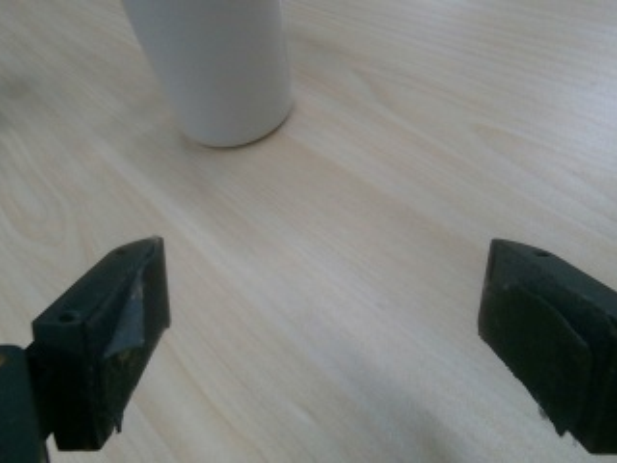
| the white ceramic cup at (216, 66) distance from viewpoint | 194 mm |
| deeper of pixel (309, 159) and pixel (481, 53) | Pixel (481, 53) |
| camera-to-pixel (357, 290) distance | 172 mm |
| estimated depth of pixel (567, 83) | 229 mm |
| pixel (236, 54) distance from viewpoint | 193 mm |
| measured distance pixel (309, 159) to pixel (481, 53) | 128 mm |
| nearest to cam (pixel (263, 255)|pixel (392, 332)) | Pixel (392, 332) |
